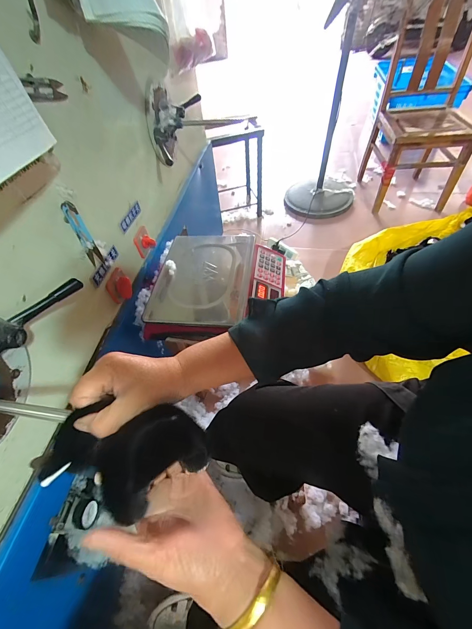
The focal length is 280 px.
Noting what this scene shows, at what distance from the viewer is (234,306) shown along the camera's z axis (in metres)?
0.834

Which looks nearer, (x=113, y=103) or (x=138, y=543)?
(x=138, y=543)

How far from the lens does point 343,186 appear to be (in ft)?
5.815

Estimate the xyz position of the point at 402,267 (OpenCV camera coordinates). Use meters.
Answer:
(0.155, -0.044, 0.257)

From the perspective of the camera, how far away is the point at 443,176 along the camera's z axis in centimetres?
183.8

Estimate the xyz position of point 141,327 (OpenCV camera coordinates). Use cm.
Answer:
(-22.9, 3.1, 66.9)

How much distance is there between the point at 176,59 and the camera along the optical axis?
2.553 ft

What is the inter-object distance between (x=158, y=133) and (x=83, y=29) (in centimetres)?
25.0

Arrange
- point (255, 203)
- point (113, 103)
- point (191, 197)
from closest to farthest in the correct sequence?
1. point (113, 103)
2. point (191, 197)
3. point (255, 203)

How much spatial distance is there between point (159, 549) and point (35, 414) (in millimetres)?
178

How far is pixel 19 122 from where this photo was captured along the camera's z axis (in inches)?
12.38

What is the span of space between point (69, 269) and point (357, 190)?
1.886m

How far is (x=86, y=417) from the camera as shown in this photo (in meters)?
0.248

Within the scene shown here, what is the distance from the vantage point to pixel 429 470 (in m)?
0.212

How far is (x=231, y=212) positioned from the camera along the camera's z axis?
1683mm

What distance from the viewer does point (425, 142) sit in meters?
1.343

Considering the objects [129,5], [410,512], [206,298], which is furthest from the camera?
[206,298]

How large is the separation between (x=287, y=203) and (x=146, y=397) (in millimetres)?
1683

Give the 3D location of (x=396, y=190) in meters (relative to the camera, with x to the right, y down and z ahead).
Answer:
(1.072, -0.830, 1.849)

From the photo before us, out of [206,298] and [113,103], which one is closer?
[113,103]

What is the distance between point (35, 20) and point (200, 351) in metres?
0.483

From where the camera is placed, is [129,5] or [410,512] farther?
[129,5]

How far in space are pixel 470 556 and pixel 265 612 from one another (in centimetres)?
14.9
